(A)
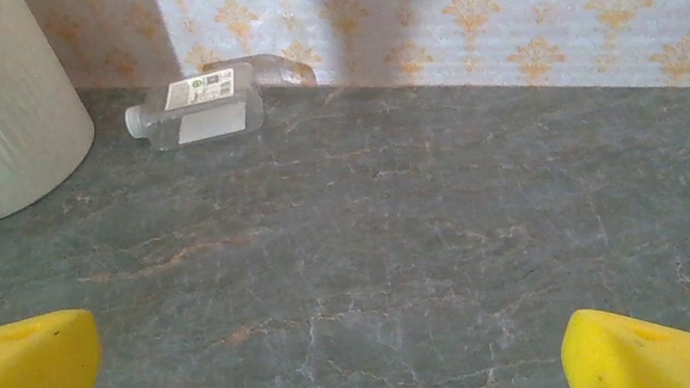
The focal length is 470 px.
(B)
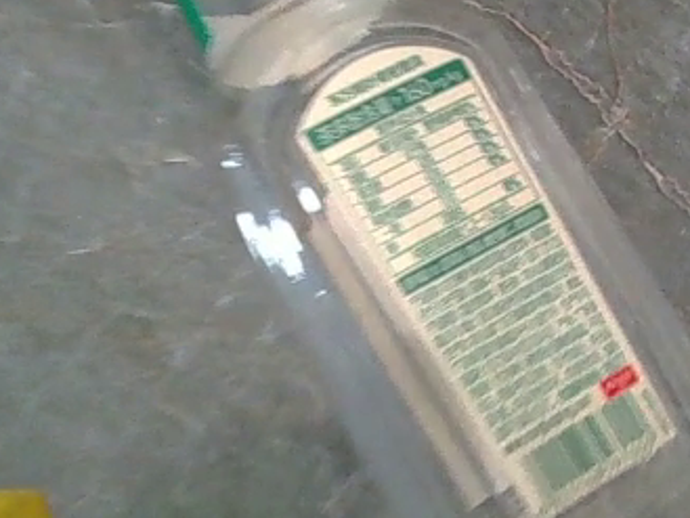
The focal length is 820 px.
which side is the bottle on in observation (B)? right
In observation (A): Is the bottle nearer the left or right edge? left
